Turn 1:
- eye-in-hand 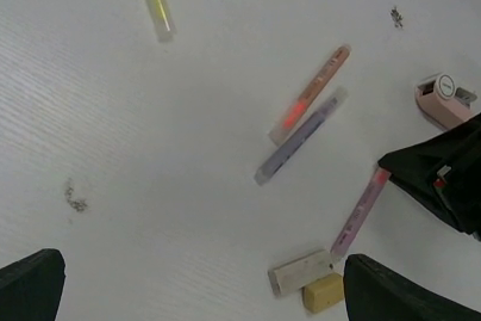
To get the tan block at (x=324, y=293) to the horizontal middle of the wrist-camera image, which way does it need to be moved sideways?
left

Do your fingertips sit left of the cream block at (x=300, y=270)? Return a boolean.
true

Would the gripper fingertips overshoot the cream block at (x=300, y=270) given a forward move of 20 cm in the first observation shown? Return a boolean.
true

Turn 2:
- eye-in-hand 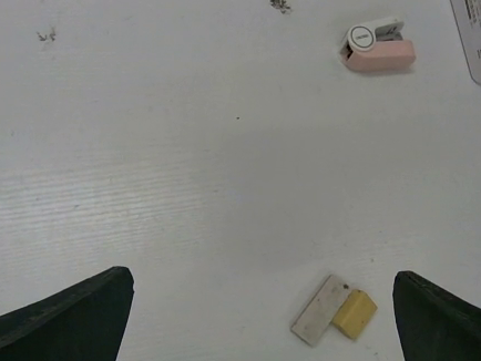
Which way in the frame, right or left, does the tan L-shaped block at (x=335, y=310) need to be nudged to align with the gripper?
left

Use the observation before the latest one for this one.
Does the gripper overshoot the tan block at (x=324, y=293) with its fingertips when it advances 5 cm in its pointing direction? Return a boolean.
false

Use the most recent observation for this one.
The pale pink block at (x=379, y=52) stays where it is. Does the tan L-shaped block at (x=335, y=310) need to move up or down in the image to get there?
up

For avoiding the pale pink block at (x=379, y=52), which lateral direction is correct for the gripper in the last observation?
left

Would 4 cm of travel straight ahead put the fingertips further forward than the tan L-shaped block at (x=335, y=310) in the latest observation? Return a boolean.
false

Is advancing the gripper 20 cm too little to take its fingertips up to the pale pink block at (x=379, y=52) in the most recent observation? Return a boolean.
true

